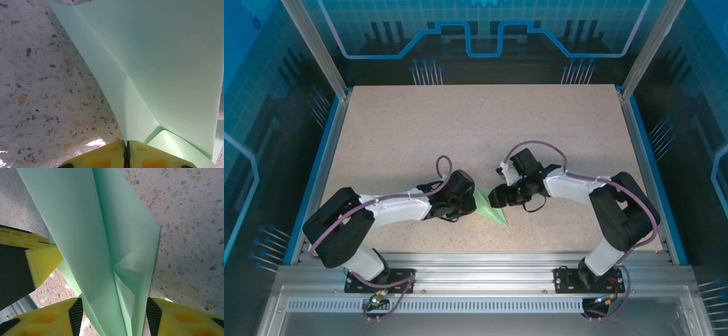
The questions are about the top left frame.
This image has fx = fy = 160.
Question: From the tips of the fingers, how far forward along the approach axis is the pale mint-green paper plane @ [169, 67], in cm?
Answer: Roughly 4.3 centimeters.

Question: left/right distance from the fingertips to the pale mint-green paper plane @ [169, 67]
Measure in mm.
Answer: Roughly 30 millimeters to the right for the pale mint-green paper plane @ [169, 67].

